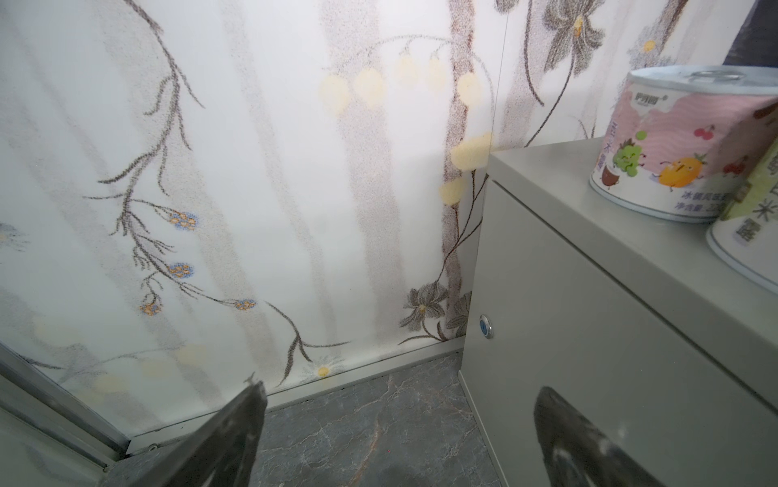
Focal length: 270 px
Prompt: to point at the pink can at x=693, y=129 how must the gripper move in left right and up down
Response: Right by 14 cm and up by 7 cm

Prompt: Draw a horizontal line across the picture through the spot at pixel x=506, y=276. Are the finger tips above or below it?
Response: Below

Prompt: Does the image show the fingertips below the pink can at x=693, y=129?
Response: Yes

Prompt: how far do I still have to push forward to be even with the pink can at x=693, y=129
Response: 8 cm

